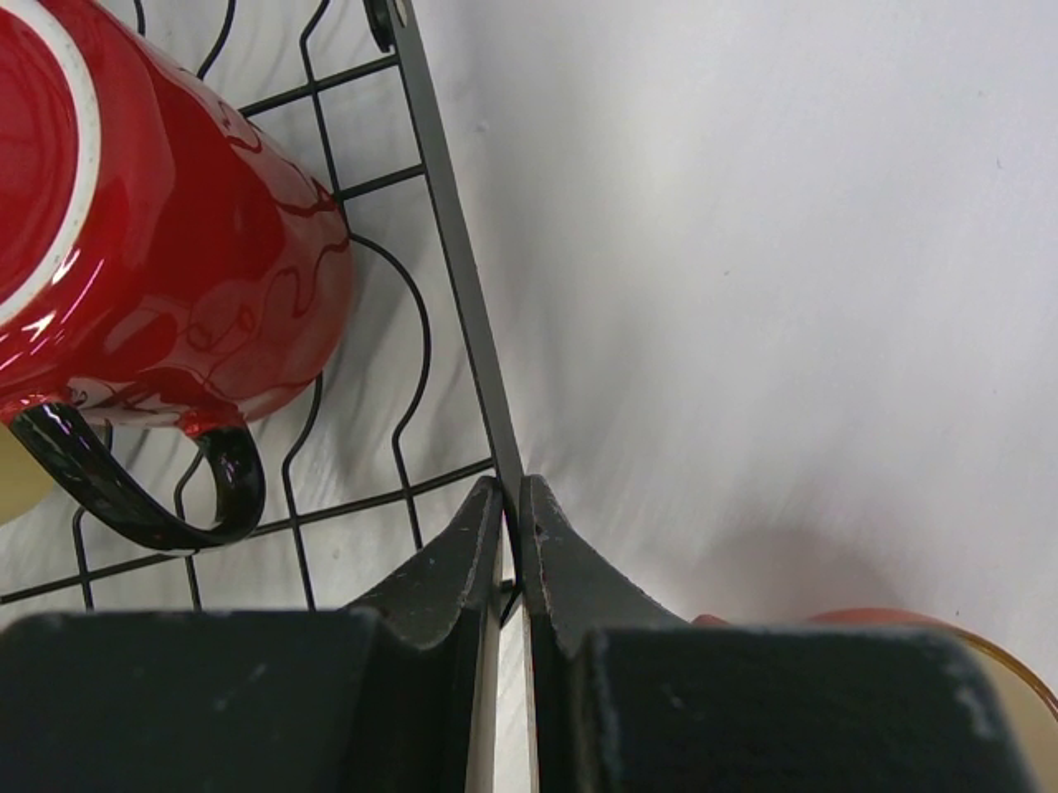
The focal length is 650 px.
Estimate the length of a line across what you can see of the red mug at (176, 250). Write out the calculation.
Physical span ≈ 9.9 cm
Opposite edges: (176, 66), (176, 552)
Span in the image = 552 - 66 = 486 px
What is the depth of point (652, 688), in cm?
3.2
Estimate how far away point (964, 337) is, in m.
0.19
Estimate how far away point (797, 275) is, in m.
0.19
